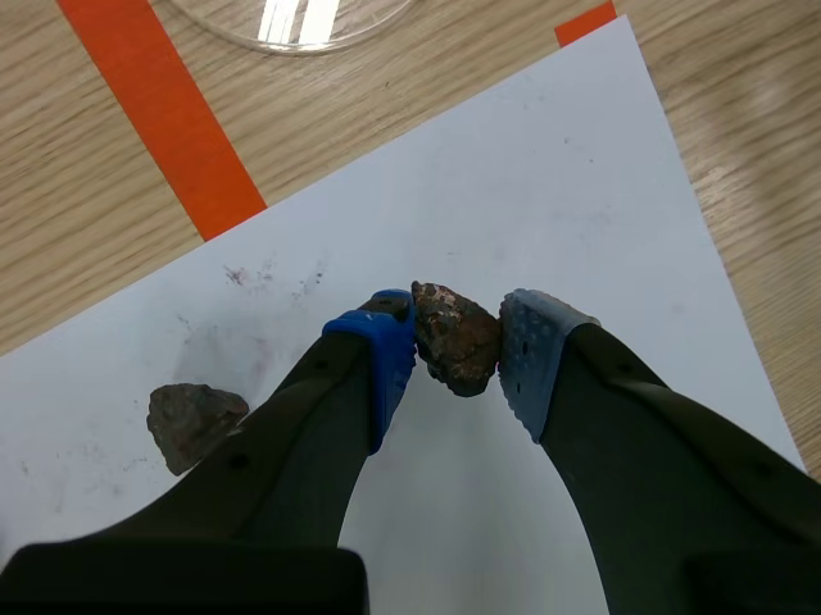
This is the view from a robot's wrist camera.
Starting at the brown mineral at (456,337) in the picture, which horizontal direction leads toward the smaller grey mineral at (193,423), left or right?

Left

If this photo were rotated 180 degrees, which side of the brown mineral at (456,337) would the smaller grey mineral at (193,423) be on: right or left?

Right

